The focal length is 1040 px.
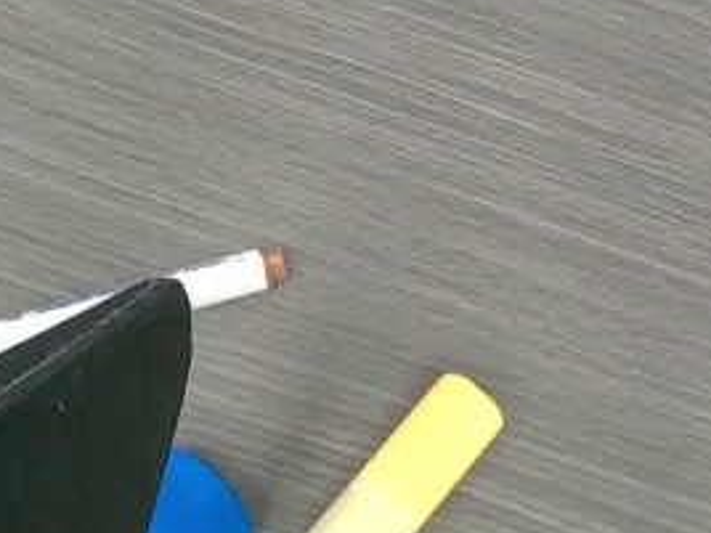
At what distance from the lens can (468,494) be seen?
0.32m

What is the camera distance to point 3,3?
35.2 centimetres

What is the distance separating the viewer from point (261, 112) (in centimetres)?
34.7

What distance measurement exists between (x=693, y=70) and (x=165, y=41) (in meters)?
0.18

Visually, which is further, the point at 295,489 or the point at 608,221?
the point at 608,221

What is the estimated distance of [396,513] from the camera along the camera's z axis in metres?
0.30

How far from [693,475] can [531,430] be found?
0.05m

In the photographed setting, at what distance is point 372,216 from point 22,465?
239 mm

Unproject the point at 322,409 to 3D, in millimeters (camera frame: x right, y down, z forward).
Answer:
(-9, 43, 323)

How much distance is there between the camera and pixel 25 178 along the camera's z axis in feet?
1.11

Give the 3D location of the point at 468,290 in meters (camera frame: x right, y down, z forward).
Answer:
(0.037, 0.008, 0.335)

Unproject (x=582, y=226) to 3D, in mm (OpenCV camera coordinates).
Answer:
(76, -13, 343)

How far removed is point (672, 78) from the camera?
360 mm

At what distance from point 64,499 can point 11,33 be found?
0.27m

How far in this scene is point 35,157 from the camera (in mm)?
339

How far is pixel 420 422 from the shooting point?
30.8cm

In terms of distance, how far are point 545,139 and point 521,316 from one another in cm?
6.3

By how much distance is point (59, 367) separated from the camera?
11.5cm

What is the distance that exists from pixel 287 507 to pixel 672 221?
15.6cm
